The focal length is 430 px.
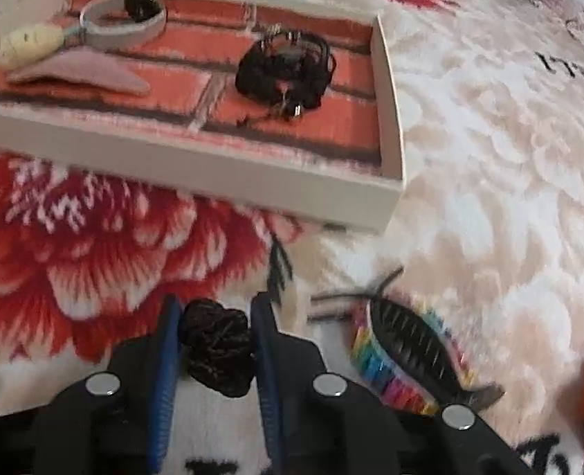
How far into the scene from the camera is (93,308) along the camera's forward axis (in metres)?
0.171

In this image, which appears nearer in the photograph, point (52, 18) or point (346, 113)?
point (346, 113)

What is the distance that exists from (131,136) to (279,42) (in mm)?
198

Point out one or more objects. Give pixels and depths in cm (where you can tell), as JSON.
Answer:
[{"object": "dark braided hair tie", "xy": [216, 352]}, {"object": "shallow cardboard tray", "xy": [158, 161], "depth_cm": 20.6}, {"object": "fuzzy floral bed", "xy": [524, 223], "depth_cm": 23.9}]

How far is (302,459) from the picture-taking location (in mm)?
67

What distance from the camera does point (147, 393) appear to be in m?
0.075

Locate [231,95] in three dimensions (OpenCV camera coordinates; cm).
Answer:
(-4.1, -10.0, 28.7)

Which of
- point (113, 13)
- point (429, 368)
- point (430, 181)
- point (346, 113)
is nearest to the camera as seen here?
point (429, 368)

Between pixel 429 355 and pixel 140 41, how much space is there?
0.319 m

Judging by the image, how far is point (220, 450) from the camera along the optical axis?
0.145 meters

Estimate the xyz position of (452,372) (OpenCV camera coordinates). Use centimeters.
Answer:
(6.5, 5.4, 15.6)

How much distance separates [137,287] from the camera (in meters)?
0.183

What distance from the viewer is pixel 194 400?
0.512 feet

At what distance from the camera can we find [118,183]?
0.719 feet

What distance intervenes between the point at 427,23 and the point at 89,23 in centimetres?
36.0

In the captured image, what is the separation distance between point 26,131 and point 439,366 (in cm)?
23.8

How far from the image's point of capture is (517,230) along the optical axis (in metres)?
0.235

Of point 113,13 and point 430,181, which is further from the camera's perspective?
point 113,13
